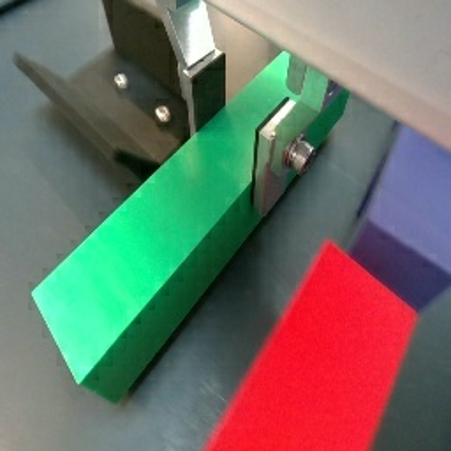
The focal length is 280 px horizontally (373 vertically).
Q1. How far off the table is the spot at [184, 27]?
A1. 7.6 cm

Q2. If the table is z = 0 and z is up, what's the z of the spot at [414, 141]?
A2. 6.7 cm

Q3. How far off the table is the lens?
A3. 14.5 cm

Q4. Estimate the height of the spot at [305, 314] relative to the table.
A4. 6.9 cm

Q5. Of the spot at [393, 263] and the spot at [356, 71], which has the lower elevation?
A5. The spot at [393, 263]

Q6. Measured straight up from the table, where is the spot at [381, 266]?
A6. 5.3 cm

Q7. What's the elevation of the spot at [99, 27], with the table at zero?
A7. 0.0 cm

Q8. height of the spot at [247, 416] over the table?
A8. 7.0 cm

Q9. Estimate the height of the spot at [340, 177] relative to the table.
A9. 0.0 cm

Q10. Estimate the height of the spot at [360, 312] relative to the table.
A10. 6.8 cm

